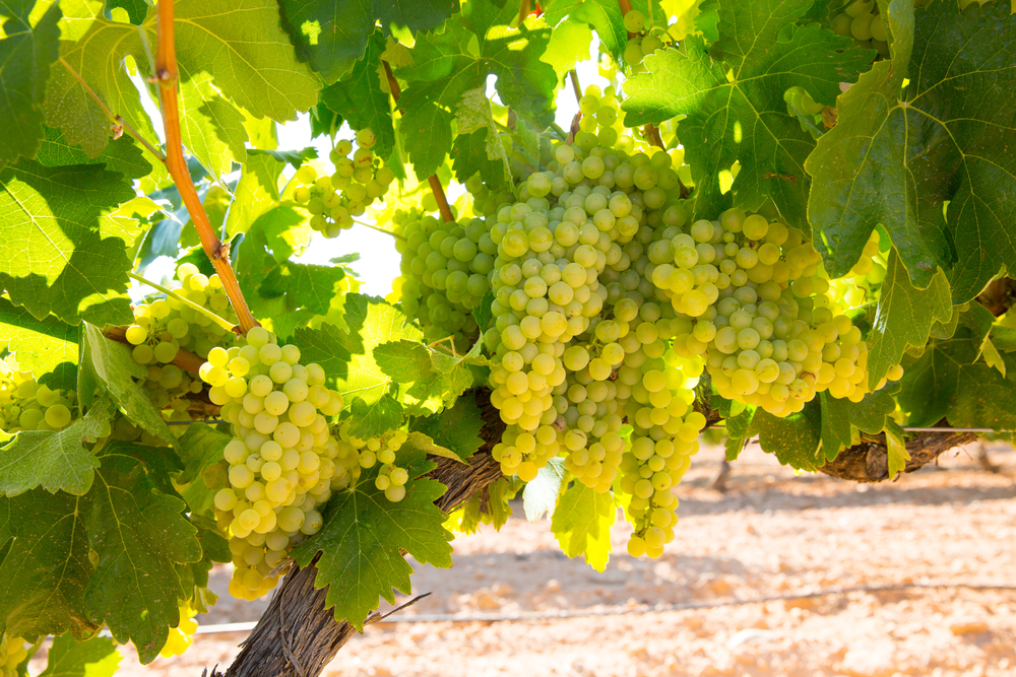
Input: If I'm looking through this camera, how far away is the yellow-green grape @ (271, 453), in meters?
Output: 0.611m or so.
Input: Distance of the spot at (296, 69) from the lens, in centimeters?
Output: Roughly 64.7cm from the viewpoint.
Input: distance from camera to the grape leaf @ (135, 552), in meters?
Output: Around 0.673m.
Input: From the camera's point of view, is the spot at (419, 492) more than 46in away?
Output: no
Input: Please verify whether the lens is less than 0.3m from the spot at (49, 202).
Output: no
